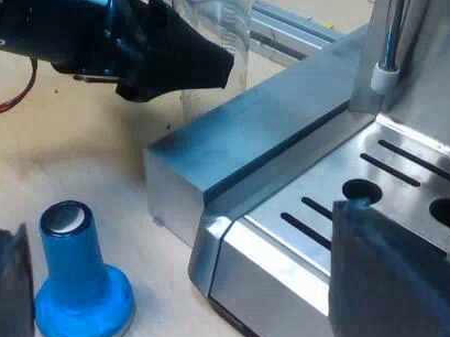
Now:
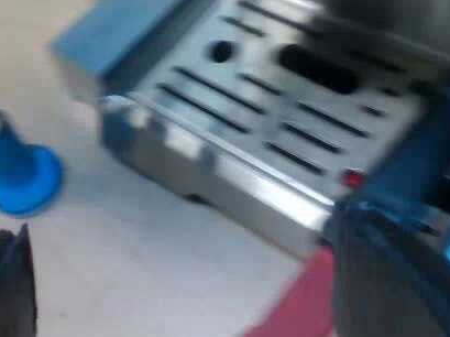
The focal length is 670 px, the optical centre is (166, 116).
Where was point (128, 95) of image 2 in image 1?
[236, 218]
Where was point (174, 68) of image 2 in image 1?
[297, 199]
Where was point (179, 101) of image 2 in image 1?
[303, 237]
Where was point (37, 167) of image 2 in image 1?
[108, 288]
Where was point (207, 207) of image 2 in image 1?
out of view
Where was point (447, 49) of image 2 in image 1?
out of view
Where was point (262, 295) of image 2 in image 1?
out of view
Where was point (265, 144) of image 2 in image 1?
hidden
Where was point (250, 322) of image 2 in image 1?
out of view
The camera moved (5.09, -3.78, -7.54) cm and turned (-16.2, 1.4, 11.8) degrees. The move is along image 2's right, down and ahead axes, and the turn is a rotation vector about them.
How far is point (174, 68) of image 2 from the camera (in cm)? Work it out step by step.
In image 1: (297, 199)
Lens distortion: small
Corrected for the turn = (297, 199) rotated by (16.2, -1.4, -11.8) degrees = (276, -18)
Parallax in x = 276 - 174 = 102 px
Pixels from centre = 276 - 166 = 110 px
Depth = (focal length * move right - pixels from centre * move ahead) / parallax = (670 * 5.09 - 110 * (-7.54)) / 102 = (3410.3 - (-829.4)) / 102 = 4239.7 / 102 = 41.6 cm
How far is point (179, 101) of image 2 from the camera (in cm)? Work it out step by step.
In image 1: (303, 237)
Lens distortion: small
Corrected for the turn = (303, 237) rotated by (16.2, -1.4, -11.8) degrees = (288, 19)
Parallax in x = 288 - 179 = 109 px
Pixels from centre = 288 - 166 = 122 px
Depth = (focal length * move right - pixels from centre * move ahead) / parallax = (670 * 5.09 - 122 * (-7.54)) / 109 = (3410.3 - (-919.88)) / 109 = 4330.18 / 109 = 39.7 cm
